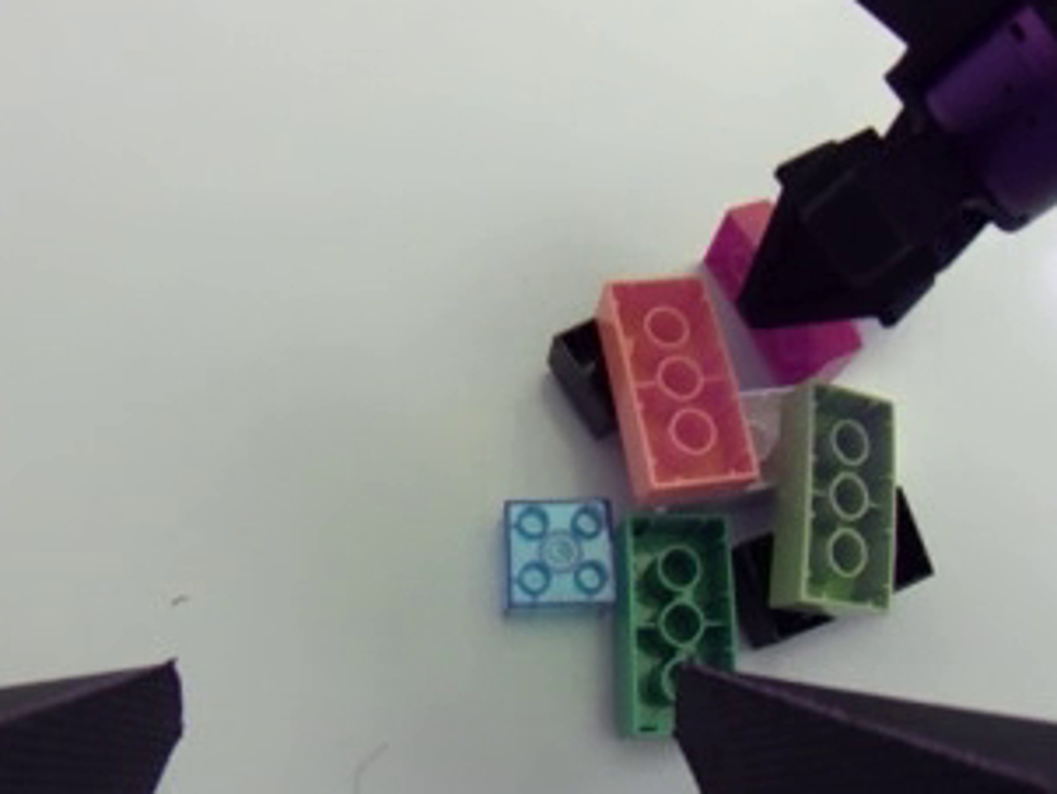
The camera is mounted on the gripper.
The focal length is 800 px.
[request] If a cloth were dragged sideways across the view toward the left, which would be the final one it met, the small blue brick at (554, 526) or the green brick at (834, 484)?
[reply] the small blue brick
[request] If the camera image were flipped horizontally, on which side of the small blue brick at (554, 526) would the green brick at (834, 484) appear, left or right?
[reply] left
